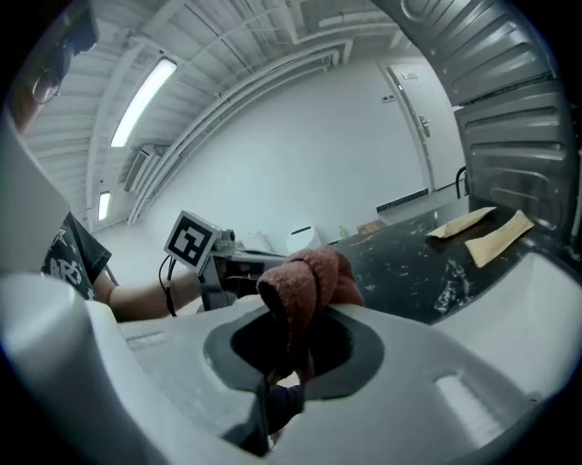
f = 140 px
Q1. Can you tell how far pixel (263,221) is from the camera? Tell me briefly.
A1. Relative to the camera, pixel (263,221) sits at a depth of 2.23 m.

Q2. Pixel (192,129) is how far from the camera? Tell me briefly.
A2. The camera is separated from pixel (192,129) by 1.50 m.

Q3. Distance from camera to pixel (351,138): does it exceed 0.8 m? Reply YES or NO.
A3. YES.

